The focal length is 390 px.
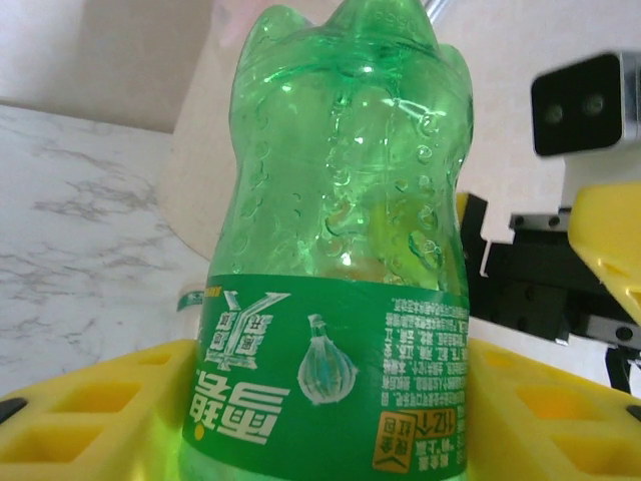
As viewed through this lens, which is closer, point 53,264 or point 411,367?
point 411,367

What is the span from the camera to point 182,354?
8.5cm

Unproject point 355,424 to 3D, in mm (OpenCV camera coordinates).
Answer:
(6, 29, 61)

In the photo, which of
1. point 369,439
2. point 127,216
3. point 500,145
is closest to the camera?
point 369,439

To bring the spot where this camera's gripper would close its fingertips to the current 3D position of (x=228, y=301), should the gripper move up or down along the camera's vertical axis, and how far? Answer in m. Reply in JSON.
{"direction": "up", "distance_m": 0.018}

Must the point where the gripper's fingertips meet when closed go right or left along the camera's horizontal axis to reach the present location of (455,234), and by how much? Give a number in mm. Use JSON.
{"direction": "right", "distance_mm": 27}

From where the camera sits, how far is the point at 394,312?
0.216ft

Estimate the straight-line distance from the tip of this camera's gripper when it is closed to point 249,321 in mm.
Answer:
33

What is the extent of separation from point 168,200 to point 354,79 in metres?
0.422

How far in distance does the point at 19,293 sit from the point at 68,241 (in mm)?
73

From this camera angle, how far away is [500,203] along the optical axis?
2.230 feet

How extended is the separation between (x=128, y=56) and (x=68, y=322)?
13.86 inches

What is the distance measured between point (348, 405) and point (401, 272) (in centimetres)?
2.4

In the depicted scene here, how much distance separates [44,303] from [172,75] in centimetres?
36.6

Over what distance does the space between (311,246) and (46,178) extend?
44.8 centimetres

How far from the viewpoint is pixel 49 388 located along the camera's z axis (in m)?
0.069

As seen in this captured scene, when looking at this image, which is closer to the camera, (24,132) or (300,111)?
(300,111)

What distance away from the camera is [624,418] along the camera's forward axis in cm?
6.2

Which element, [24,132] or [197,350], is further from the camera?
[24,132]

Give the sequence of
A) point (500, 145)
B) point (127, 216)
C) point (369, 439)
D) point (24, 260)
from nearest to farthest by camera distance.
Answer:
point (369, 439), point (24, 260), point (127, 216), point (500, 145)

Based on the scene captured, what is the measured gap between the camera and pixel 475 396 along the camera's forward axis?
0.082 m

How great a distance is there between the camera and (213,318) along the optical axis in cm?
7.4

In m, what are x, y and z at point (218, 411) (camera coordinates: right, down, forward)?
(-0.017, 0.029, 0.067)

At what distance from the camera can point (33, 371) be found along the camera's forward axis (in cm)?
28.1

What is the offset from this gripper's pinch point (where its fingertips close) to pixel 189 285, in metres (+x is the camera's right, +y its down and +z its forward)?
(-0.126, 0.015, 0.282)

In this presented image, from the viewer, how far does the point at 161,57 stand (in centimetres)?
52.2

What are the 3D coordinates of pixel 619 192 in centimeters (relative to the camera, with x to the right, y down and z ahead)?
(7.0, -1.1, 9.1)
